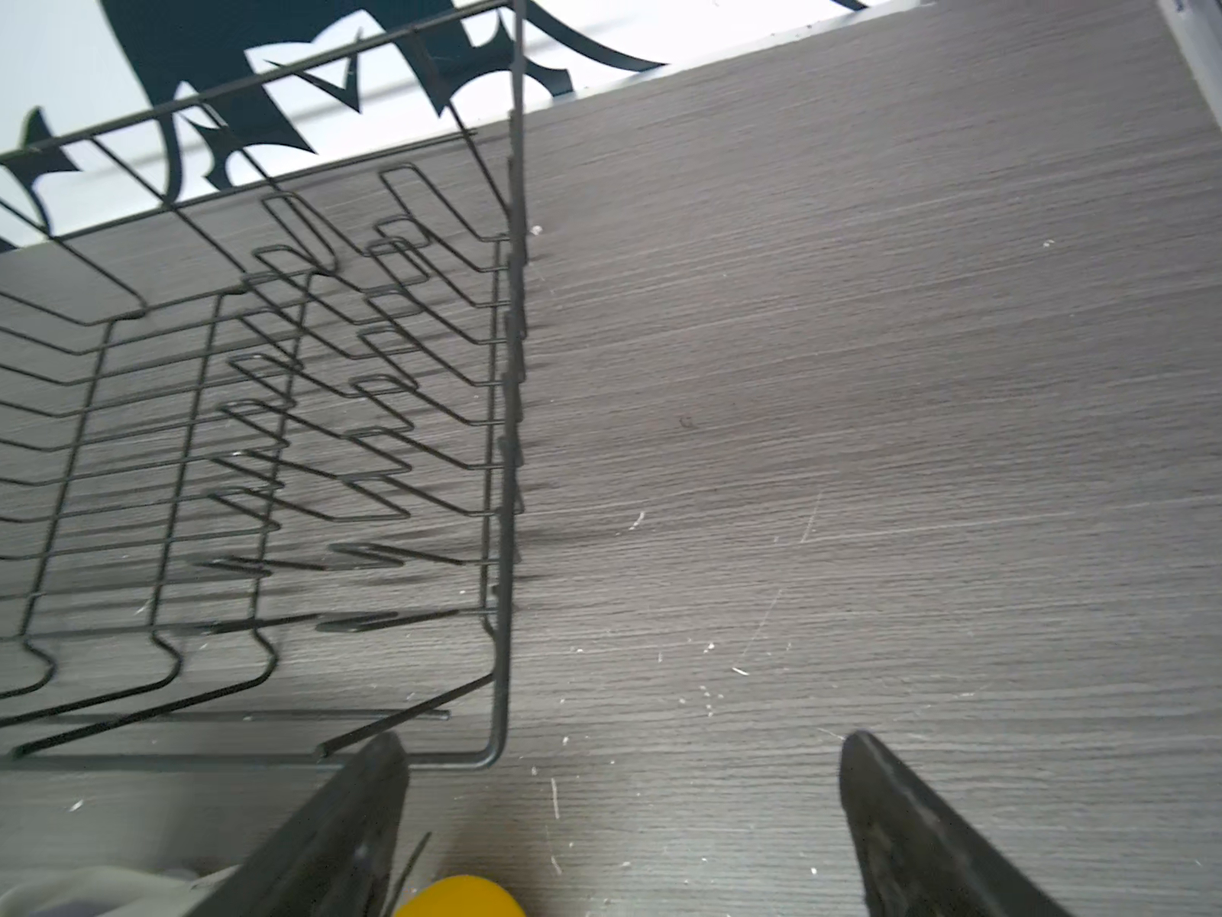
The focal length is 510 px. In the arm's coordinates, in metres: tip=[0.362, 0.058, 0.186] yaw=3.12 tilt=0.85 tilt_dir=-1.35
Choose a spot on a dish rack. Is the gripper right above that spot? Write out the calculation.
Dish rack: pixel (223, 383)
Spot straight below the gripper: (727, 700)
Gap right in the picture ≈ -0.358 m
Gap up in the picture ≈ 0.197 m
Picture right, in the arm's axes = (cos(yaw), sin(yaw)) = (cos(3.12), sin(3.12)) = (-1.000, 0.022)
Picture up, in the arm's axes = (-sin(yaw), cos(yaw)) = (-0.022, -1.000)
Move = gap right × picture right + gap up × picture up = -0.358 × (-1.000, 0.022) + 0.197 × (-0.022, -1.000) = (0.354, -0.205) m
Goal = tip + move = (0.362, 0.058) + (0.354, -0.205) = (0.716, -0.147) m
Length of the move = √(0.354² + (-0.205)²) = 0.409 m
Lined up (within 0.02 m)? 0.409 ≥ 0.02, so no
